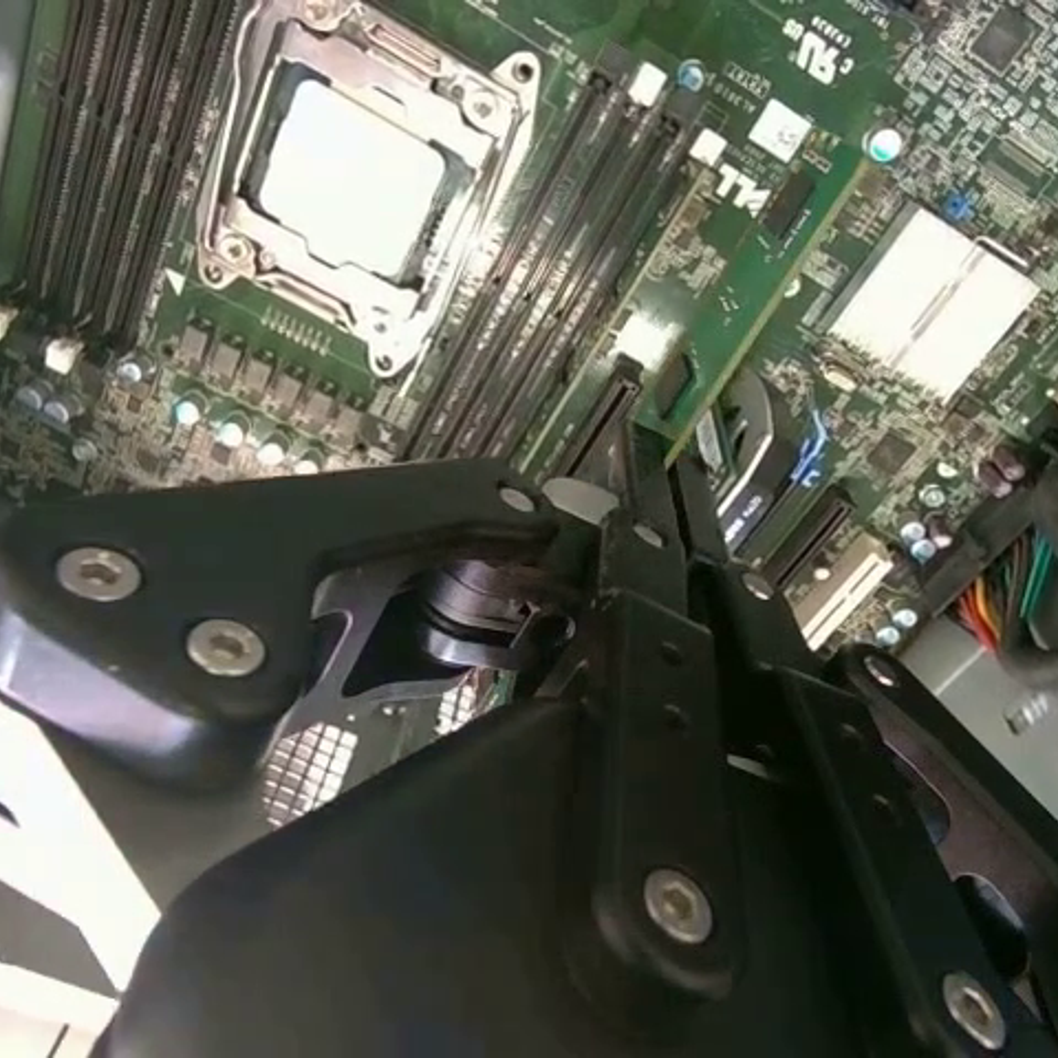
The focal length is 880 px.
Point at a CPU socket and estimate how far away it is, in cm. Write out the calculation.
Location: (366, 159)
Edges: (216, 145), (485, 223)
Span in the image = sqrt((485 - 216)**2 + (223 - 145)**2) = 280 px
Real span ~ 7.6 cm
Depth = focal length * real span / span in the image = 880 * 7.6 / 280 = 23.9 cm
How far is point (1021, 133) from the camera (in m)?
0.231
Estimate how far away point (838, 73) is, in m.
0.226
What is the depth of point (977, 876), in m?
0.101
